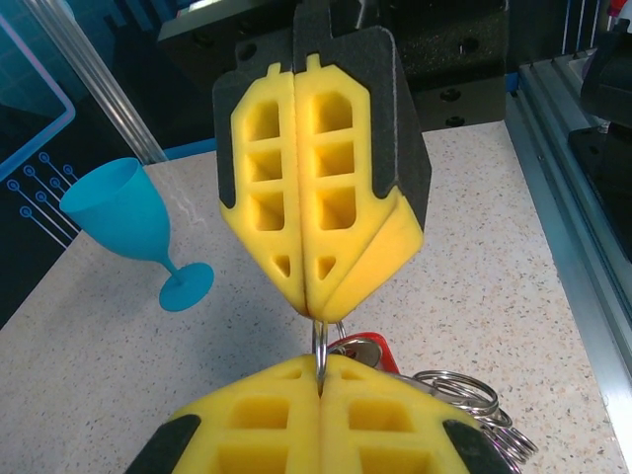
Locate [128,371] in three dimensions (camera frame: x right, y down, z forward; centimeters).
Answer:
(-20.3, 14.7, 41.3)

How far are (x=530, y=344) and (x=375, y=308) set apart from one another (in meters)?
0.133

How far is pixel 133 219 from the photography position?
14.48 inches

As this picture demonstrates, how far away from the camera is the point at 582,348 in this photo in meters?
0.288

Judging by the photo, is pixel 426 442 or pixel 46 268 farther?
pixel 46 268

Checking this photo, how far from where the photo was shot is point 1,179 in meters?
0.567

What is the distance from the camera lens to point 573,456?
0.804 feet

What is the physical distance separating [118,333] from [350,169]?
1.502 ft

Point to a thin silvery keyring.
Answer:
(319,346)

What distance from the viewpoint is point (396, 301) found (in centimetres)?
37.0

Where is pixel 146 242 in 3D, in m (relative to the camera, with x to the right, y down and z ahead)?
(-0.174, 0.006, 0.393)

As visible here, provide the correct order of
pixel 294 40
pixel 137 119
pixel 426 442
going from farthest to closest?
1. pixel 137 119
2. pixel 294 40
3. pixel 426 442

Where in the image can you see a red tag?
[388,355]

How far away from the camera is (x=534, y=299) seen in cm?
32.8

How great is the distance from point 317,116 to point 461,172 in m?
0.418

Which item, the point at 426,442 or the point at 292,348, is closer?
the point at 426,442

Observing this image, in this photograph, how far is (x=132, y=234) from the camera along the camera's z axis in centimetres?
37.6

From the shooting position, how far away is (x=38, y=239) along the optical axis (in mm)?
608

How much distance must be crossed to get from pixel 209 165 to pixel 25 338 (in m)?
0.383
